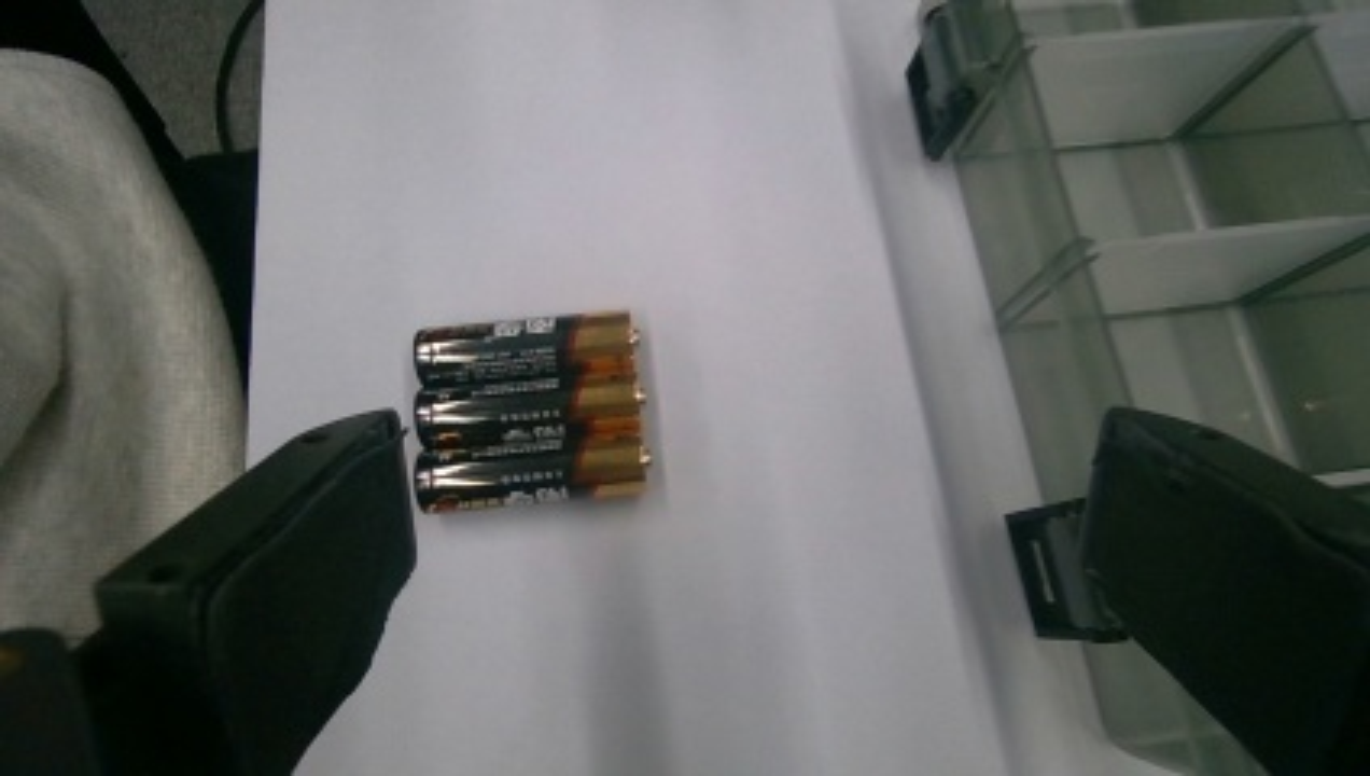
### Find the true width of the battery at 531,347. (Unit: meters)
It's about 0.012 meters across.

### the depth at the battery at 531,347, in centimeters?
Around 15.5 centimeters.

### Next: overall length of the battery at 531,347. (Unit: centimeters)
It's 4.9 centimeters long.

